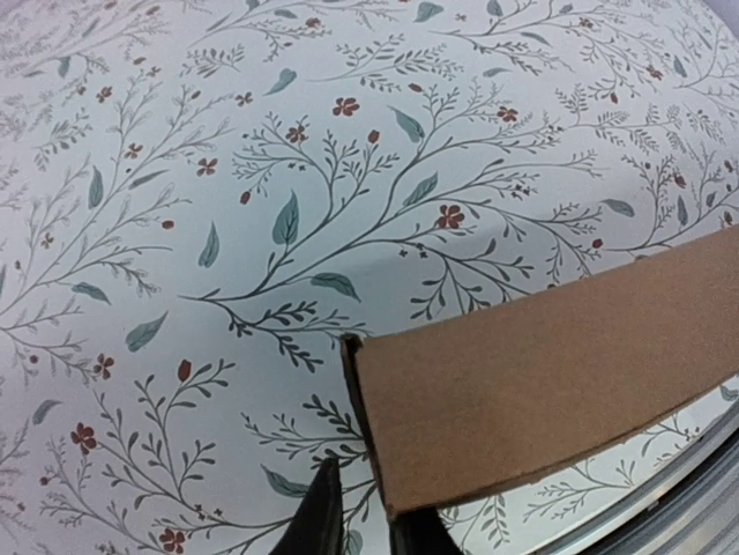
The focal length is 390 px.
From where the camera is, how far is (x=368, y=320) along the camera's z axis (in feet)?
0.638

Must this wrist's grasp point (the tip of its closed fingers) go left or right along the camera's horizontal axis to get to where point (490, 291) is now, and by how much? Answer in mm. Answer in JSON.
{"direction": "right", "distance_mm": 64}

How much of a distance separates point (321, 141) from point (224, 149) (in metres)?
0.060

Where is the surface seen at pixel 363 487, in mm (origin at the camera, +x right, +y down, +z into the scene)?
(-1, 104, 171)

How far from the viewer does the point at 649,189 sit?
218 millimetres

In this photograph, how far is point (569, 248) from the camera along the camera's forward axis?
20.5 cm

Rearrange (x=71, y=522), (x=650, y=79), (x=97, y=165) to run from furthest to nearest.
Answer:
1. (x=650, y=79)
2. (x=97, y=165)
3. (x=71, y=522)

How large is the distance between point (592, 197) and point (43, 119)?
425 mm

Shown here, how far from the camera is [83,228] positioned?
21.0cm

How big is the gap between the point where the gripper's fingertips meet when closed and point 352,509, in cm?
9.8

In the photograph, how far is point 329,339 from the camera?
0.629 ft

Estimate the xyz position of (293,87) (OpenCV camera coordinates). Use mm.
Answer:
(-47, -121, 237)

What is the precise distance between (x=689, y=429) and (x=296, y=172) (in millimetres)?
289

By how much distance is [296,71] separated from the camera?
0.241 meters

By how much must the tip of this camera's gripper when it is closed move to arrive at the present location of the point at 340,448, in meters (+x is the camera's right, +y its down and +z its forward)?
(-0.013, 0.032, 0.084)

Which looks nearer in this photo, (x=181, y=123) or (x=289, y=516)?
(x=289, y=516)

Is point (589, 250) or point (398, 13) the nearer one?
point (589, 250)

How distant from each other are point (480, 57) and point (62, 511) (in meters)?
0.410

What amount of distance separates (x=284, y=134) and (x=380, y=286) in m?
0.110

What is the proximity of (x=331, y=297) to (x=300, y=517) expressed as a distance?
0.448 ft

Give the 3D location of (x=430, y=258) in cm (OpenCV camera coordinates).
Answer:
(3.3, -0.7, 20.3)

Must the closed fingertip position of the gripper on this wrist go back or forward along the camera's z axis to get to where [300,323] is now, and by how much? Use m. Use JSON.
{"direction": "forward", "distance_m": 0.101}

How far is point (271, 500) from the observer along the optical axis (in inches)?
6.64

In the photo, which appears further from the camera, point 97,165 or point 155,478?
point 97,165

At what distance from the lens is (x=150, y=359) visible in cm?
18.8

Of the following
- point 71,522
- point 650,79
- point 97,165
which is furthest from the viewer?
point 650,79

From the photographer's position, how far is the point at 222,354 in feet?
0.621
